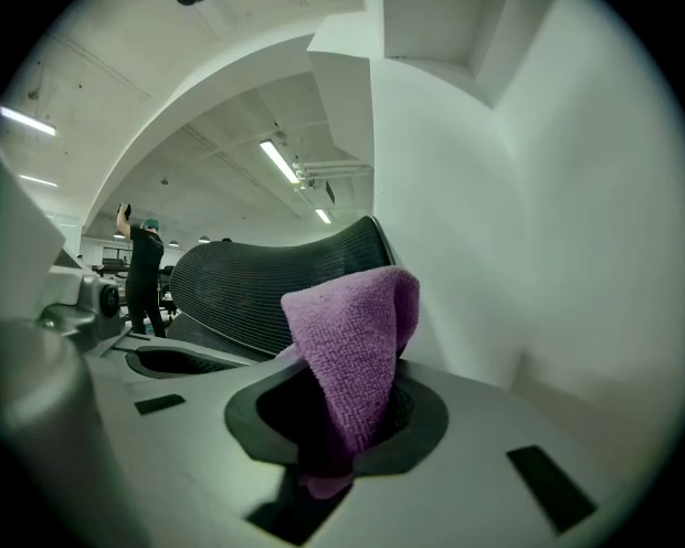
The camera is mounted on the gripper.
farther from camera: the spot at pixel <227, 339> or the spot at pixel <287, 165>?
The spot at pixel <287, 165>.
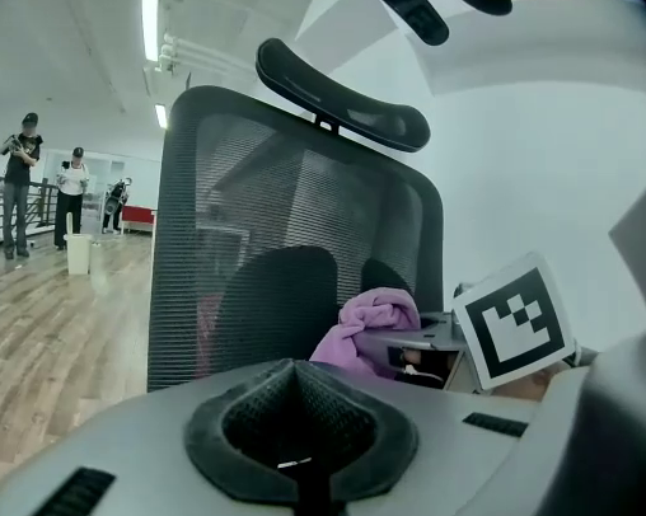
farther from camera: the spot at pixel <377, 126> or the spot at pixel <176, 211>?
The spot at pixel <377, 126>.
